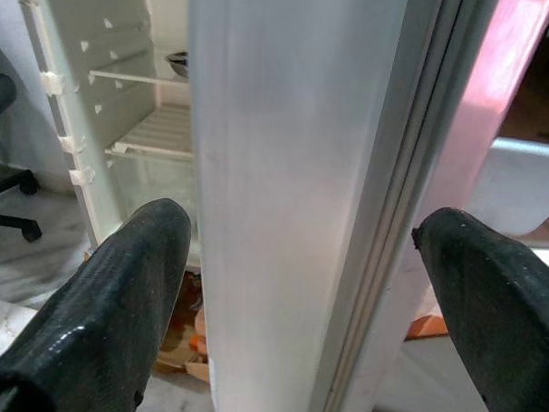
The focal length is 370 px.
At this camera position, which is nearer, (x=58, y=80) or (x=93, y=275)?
(x=93, y=275)

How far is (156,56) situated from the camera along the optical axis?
93.8 cm

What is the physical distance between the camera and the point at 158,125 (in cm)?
89.2

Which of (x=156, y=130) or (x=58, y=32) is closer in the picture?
(x=58, y=32)

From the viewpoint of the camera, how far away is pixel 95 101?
768 millimetres

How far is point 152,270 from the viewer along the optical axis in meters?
0.074

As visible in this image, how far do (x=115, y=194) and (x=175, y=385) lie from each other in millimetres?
482

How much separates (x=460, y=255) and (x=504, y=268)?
14mm

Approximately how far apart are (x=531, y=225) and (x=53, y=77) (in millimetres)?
922

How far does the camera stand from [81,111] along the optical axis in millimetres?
733

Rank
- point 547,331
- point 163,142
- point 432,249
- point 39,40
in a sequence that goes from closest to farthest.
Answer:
point 547,331
point 432,249
point 39,40
point 163,142

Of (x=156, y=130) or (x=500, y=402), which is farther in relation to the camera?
(x=156, y=130)

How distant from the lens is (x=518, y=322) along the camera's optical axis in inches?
2.46

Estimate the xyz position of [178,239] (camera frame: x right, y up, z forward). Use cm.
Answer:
(-2.4, -0.8, 9.1)

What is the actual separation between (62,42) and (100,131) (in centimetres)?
19.2

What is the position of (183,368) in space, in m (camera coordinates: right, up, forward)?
(-0.219, -0.390, 0.879)

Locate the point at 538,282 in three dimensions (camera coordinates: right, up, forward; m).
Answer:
(0.046, -0.013, 0.063)

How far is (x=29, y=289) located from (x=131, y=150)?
1.944 ft

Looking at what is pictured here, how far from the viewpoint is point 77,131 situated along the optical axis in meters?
0.732

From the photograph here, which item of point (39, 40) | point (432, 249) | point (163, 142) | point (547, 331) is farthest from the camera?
point (163, 142)

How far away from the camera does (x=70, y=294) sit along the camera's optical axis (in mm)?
61

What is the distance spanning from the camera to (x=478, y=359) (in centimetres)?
7.5
